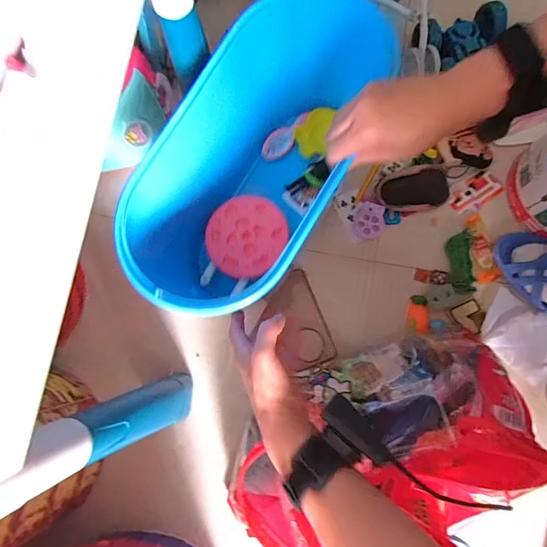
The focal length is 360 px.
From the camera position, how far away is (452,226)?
2.162 feet

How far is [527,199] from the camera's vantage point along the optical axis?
0.613 metres

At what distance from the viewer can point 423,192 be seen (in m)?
0.662

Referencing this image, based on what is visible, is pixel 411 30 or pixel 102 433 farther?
pixel 411 30

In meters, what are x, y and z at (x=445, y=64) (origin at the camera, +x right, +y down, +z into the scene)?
(0.310, -0.378, 0.657)

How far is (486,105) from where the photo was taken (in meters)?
0.311

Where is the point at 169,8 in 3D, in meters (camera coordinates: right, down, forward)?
(-0.107, -0.275, 0.376)

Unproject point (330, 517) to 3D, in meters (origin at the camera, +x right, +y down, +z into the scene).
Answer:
(0.043, 0.187, 0.279)

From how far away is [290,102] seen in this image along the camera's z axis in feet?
1.810

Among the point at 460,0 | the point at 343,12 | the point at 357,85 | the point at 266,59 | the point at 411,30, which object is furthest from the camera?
the point at 460,0

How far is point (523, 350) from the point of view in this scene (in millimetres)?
603

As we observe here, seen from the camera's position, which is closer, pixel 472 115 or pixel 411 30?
pixel 472 115

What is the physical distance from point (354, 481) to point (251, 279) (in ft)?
0.963

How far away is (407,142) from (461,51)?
1.610 feet

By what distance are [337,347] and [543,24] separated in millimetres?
474

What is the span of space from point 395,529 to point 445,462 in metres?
0.179

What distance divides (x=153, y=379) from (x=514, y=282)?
25.06 inches

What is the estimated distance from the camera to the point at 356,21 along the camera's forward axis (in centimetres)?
44.5

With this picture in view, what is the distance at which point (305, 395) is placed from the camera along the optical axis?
526mm

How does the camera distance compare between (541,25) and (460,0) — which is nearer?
(541,25)

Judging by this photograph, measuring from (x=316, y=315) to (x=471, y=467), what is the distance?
308 mm

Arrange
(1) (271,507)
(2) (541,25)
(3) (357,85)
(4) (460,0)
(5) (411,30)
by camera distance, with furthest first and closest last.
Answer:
(4) (460,0) → (5) (411,30) → (3) (357,85) → (1) (271,507) → (2) (541,25)

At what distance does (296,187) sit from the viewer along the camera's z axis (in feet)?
1.861
